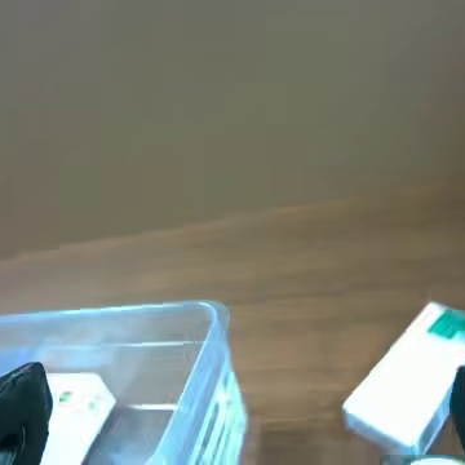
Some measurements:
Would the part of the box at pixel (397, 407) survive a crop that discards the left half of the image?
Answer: Yes
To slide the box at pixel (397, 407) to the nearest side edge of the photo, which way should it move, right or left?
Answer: Right
